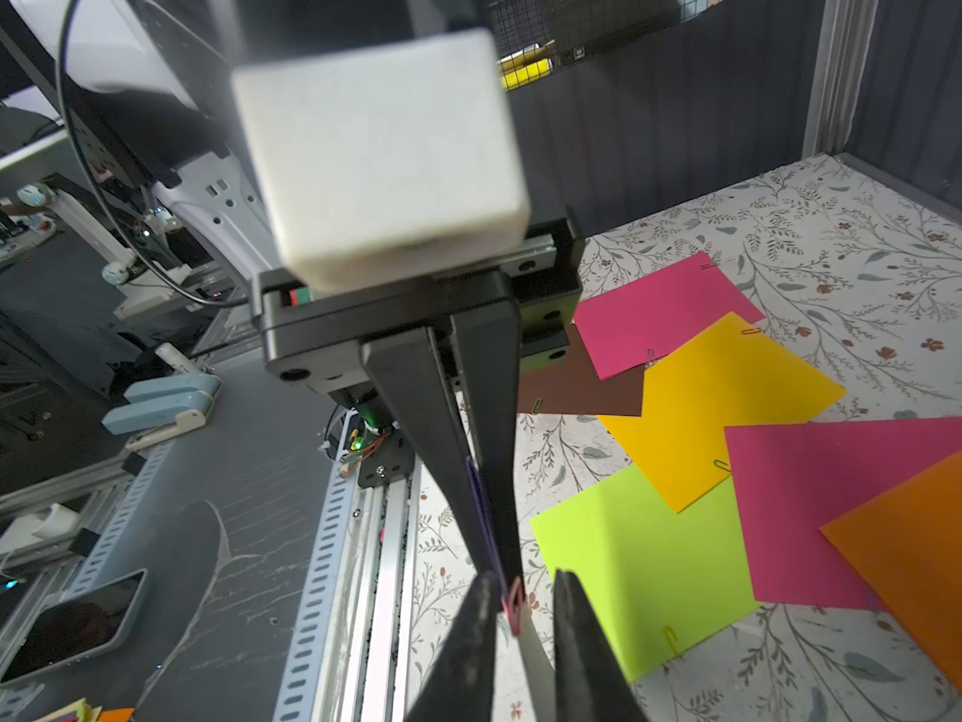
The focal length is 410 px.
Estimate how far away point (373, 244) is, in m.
0.049
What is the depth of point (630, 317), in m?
0.558
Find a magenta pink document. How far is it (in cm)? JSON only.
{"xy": [650, 315], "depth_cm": 54.9}
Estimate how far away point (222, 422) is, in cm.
68.4
